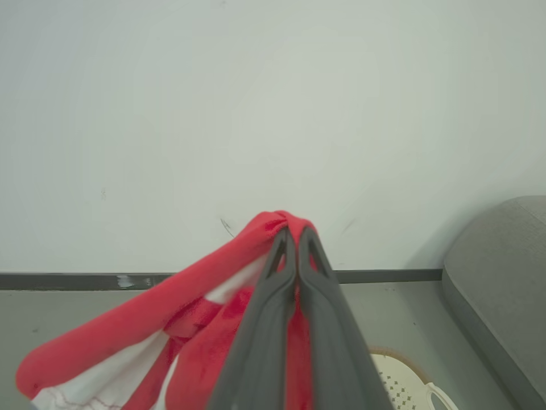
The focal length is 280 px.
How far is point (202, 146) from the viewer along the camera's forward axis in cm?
43.2

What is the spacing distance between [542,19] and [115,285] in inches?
34.17

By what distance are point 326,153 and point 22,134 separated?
43.1cm

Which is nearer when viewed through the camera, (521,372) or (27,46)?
(27,46)

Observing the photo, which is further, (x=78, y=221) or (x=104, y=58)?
(x=78, y=221)

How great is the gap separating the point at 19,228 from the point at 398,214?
685 mm

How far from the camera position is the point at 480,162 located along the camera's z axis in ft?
1.68

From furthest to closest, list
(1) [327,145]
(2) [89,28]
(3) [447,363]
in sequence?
(3) [447,363], (1) [327,145], (2) [89,28]

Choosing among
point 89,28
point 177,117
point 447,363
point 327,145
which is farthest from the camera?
point 447,363

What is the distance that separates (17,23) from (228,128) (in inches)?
10.27

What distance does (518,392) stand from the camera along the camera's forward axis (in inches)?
18.05

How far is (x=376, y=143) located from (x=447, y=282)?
1.336 feet

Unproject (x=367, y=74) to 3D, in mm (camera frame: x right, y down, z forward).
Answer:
(137, -188, 389)

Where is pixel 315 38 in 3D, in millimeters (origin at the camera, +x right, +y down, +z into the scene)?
(55, -217, 354)

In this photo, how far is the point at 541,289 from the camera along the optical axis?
41.5 centimetres

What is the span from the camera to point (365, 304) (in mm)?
642

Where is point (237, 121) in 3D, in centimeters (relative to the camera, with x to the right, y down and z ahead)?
(-5.1, -12.1, 41.4)

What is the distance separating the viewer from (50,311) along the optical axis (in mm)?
537

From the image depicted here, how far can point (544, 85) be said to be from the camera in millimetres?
422

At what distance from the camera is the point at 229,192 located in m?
0.49

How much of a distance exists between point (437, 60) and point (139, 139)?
449 millimetres

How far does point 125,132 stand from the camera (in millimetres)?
407

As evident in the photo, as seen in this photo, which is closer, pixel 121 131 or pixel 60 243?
pixel 121 131
